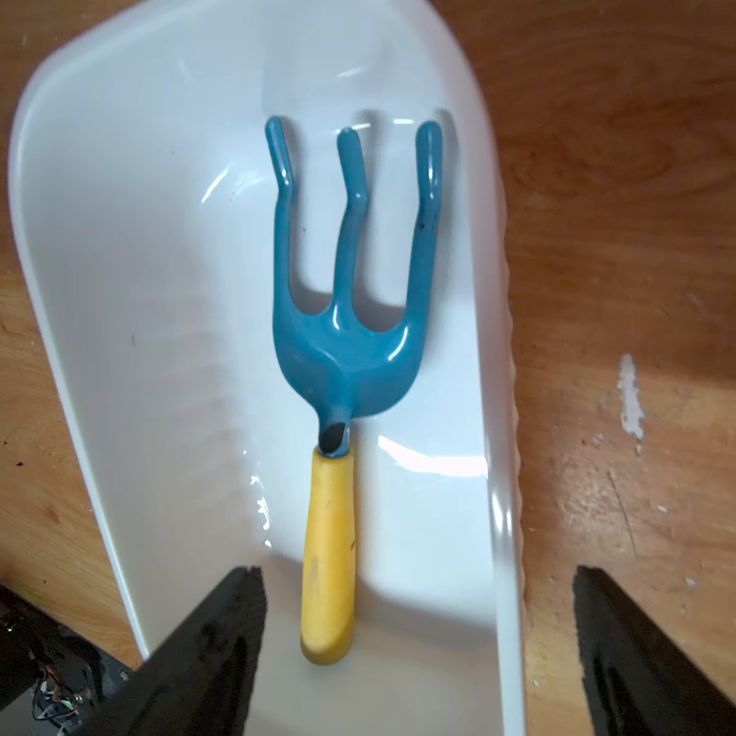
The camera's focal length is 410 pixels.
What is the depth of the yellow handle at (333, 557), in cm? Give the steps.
Actual size ≈ 2.2 cm
Edges: (304, 556), (355, 558)
Size in the image = √((355 - 304)² + (558 - 556)²) = 51 px
Distance = focal length · actual size / size in the image = 410 · 2.2 / 51 = 17.7 cm
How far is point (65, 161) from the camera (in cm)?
14.5
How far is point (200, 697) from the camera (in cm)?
7.1
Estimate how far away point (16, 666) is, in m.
0.368
